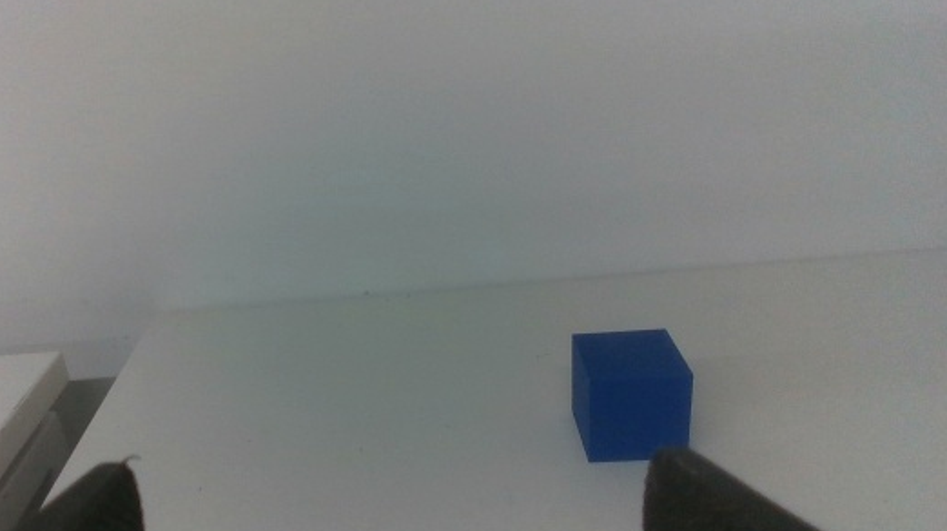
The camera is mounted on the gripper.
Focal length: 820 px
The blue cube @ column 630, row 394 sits 400mm from the camera.
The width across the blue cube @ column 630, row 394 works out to 58mm.
